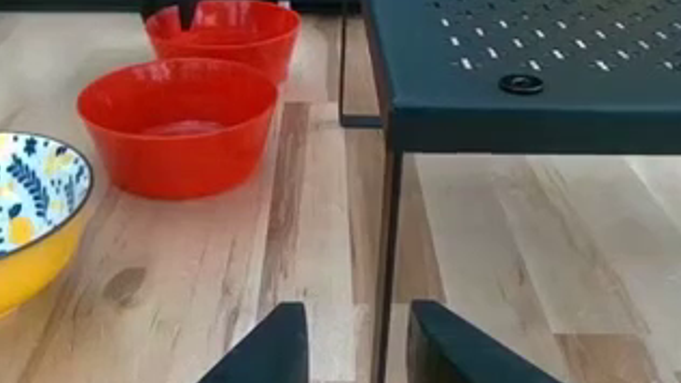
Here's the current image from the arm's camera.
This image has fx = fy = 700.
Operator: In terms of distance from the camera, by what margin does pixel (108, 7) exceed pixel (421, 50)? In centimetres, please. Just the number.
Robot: 53.8
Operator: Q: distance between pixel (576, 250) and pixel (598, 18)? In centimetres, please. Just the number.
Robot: 19.0
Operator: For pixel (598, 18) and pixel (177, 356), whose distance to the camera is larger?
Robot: pixel (177, 356)
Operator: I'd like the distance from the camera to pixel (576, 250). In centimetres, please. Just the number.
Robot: 36.8
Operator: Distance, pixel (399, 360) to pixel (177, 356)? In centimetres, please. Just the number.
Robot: 9.5
